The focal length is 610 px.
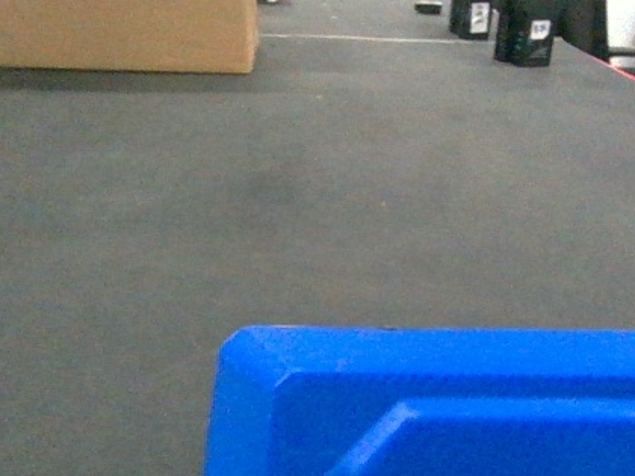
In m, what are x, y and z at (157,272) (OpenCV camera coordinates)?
(-0.134, 0.030, 0.533)

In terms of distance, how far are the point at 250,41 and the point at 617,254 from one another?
78.2 cm

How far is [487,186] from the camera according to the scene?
713 mm

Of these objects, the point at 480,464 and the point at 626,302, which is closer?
the point at 480,464

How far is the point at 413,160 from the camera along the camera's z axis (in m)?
0.78

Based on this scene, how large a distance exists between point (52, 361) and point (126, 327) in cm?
5.5

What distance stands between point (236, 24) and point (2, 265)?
66.6 cm

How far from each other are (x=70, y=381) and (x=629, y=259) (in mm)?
491

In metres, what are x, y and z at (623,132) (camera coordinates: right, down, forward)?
(0.470, -0.163, 0.909)

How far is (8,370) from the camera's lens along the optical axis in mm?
422

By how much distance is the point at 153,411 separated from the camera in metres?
0.39

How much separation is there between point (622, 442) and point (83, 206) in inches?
25.28

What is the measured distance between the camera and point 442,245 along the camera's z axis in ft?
1.91

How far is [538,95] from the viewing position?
3.490ft

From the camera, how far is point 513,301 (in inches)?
19.63

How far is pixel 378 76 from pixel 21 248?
2.482 ft

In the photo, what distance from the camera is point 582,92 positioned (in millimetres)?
1093

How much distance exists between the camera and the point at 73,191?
0.68m

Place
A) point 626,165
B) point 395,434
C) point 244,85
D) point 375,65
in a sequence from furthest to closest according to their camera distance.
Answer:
point 375,65 > point 244,85 > point 626,165 > point 395,434

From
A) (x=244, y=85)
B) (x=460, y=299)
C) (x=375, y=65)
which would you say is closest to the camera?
(x=460, y=299)

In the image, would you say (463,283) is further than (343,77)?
No

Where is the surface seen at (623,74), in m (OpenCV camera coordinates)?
(0.624, -0.334, 1.212)

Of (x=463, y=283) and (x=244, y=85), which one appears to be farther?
(x=244, y=85)
